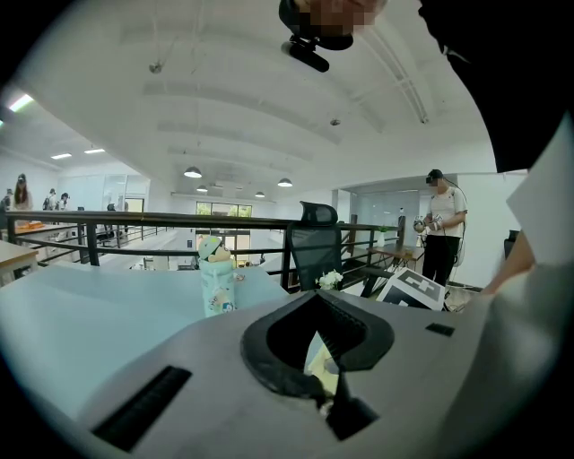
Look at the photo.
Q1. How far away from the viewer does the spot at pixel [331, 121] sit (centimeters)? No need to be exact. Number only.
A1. 212

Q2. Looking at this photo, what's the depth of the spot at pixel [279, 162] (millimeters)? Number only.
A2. 5400

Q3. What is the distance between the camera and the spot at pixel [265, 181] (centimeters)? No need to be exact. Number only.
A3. 650

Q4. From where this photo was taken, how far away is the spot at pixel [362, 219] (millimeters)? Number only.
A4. 4459

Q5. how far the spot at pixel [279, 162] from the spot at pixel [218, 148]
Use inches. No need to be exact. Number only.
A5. 98

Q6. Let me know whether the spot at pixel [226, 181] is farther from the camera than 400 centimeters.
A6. Yes.

